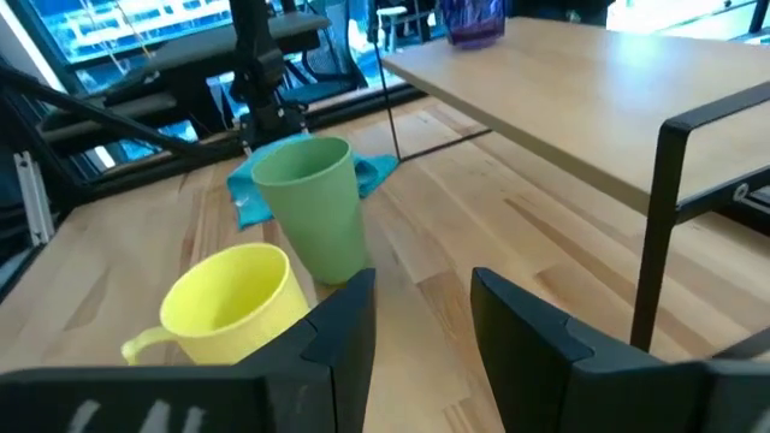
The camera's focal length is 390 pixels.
Horizontally in the frame, is the hand to the right or left of the yellow-green mug? Return JSON. Answer: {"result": "right"}
To get to the green cup, does the yellow-green mug need to travel up or down in the frame? Return JSON. Answer: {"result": "up"}
To open up space between the gripper and the green cup, which way should the gripper move sideways? Return JSON. Answer: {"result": "right"}
If the gripper were moved 14in forward, would its fingertips pass beyond the yellow-green mug? Return JSON. Answer: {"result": true}
